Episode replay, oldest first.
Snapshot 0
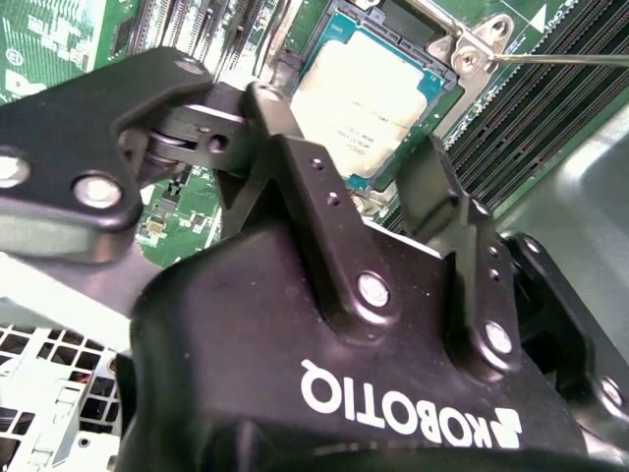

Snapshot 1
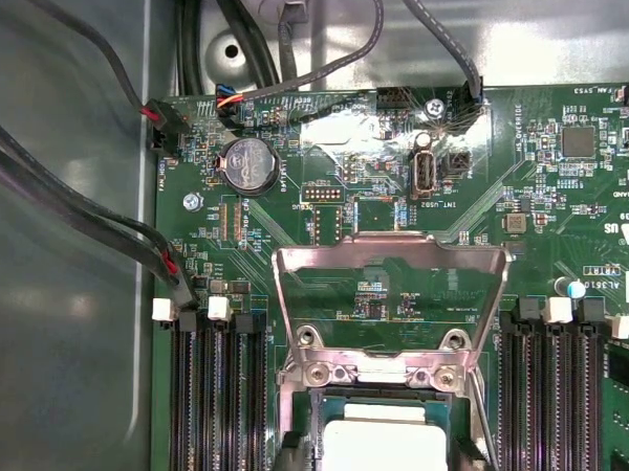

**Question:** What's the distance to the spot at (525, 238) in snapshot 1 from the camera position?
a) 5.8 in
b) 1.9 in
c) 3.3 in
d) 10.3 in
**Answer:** a

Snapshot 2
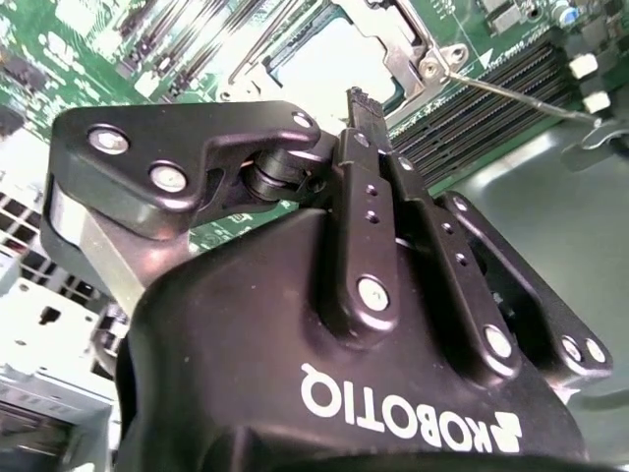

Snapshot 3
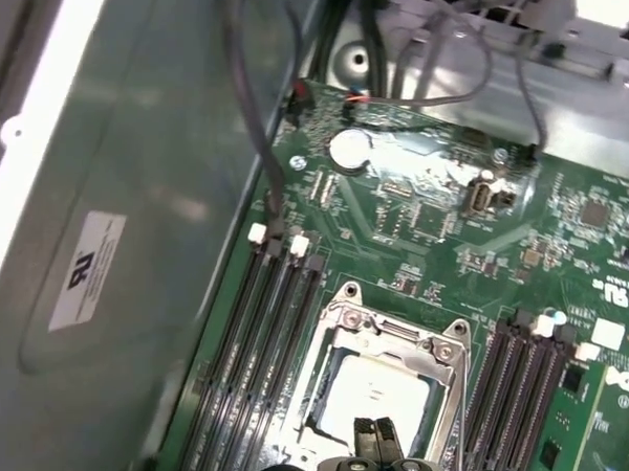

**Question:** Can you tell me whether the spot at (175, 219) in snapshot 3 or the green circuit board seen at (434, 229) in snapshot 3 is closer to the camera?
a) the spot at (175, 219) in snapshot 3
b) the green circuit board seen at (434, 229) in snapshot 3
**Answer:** a

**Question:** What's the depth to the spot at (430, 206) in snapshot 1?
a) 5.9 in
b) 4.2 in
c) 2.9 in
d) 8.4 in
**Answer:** a

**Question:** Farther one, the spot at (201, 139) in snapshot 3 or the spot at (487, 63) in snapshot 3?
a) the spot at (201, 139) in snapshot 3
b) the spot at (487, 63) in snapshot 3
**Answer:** b

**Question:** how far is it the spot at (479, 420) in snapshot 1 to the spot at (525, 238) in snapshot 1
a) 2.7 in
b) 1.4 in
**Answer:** a

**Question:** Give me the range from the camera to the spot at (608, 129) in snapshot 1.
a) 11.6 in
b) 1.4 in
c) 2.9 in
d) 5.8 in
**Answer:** d

